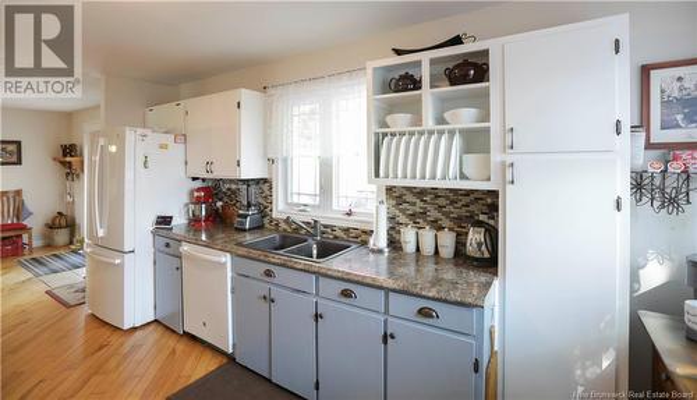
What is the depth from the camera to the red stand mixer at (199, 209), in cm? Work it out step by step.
Edge pixels: (201, 186), (201, 227)
Physical span across the view ≈ 39.4 cm
Span in pixels = 227 − 186 = 41 px
Focal length ≈ 350 px
Distance = focal length × physical span / span in pixels = 350 × 39.4 / 41 = 336.3 cm
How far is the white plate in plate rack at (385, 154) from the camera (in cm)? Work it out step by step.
Edge pixels: (386, 135), (383, 178)
Physical span across the view ≈ 26.2 cm
Span in pixels = √((386 − 383)² + (178 − 135)²) = 43 px
Distance = focal length × physical span / span in pixels = 350 × 26.2 / 43 = 213.3 cm
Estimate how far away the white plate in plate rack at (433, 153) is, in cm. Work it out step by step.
Edge pixels: (435, 133), (428, 179)
Physical span across the view ≈ 26.9 cm
Span in pixels = √((435 − 428)² + (179 − 133)²) = 47 px
Distance = focal length × physical span / span in pixels = 350 × 26.9 / 47 = 200.3 cm
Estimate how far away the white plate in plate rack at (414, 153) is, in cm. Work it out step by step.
Edge pixels: (415, 134), (411, 179)
Physical span across the view ≈ 26.3 cm
Span in pixels = √((415 − 411)² + (179 − 134)²) = 45 px
Distance = focal length × physical span / span in pixels = 350 × 26.3 / 45 = 204.6 cm
